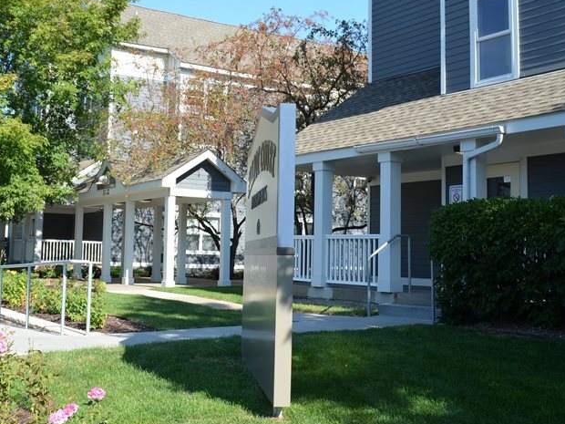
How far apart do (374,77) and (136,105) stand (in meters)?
11.2

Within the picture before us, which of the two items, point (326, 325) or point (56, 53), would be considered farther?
point (56, 53)

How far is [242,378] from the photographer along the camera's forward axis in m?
6.73

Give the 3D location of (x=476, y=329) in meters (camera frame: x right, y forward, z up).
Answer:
(2.44, 9.56, -1.48)

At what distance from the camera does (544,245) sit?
9.13m

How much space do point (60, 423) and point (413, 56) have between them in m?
14.8

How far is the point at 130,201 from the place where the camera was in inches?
872

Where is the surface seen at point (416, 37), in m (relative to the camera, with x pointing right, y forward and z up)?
(3.05, 16.79, 3.96)

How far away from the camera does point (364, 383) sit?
21.1ft

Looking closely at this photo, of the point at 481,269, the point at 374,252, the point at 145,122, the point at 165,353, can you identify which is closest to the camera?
the point at 165,353

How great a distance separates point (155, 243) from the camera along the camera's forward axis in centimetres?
2385

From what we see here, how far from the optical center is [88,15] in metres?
18.7

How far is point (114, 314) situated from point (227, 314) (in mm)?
1852

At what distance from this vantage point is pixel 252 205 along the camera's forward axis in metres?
7.17

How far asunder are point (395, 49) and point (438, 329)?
9.25 metres

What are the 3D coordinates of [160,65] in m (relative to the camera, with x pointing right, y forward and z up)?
(-4.63, 27.74, 5.59)

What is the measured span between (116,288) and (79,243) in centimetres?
584

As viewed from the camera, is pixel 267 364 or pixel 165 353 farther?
pixel 165 353

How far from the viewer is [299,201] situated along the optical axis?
904 inches

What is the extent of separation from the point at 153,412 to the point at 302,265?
10.2m

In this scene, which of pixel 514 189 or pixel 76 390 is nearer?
pixel 76 390

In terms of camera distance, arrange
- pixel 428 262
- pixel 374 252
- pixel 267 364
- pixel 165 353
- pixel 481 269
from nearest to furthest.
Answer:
pixel 267 364 < pixel 165 353 < pixel 481 269 < pixel 374 252 < pixel 428 262

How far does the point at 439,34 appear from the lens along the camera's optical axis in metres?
16.2
